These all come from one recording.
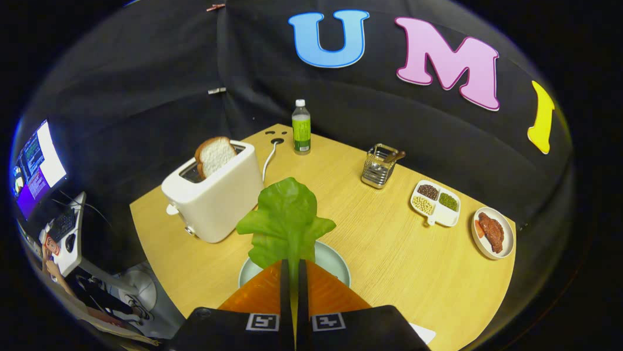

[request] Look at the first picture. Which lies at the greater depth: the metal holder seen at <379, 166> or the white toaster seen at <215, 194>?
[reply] the metal holder
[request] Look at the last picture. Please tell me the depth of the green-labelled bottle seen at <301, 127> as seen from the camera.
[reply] 61.5 centimetres
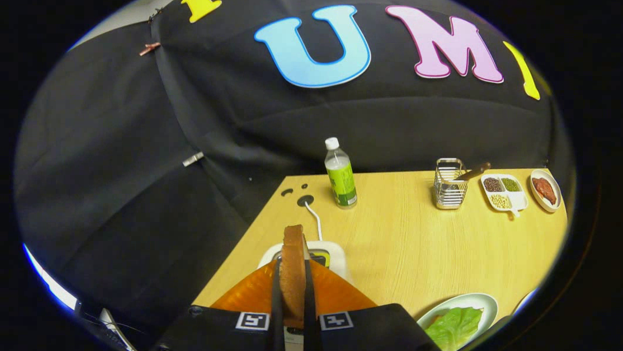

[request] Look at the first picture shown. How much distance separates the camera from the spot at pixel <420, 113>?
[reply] 52.5 centimetres
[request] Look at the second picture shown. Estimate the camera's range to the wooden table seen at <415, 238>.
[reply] 35.9 centimetres
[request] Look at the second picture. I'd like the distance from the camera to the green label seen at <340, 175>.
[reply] 46.6 centimetres
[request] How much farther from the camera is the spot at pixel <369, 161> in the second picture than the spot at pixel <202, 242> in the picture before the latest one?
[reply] 27.3 centimetres
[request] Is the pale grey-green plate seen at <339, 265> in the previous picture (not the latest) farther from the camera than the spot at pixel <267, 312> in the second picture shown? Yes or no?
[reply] yes
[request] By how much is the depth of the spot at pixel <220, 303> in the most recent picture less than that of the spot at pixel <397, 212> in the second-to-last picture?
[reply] 37.9 centimetres
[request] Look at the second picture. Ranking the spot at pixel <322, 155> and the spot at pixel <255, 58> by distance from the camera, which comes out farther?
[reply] the spot at pixel <322, 155>
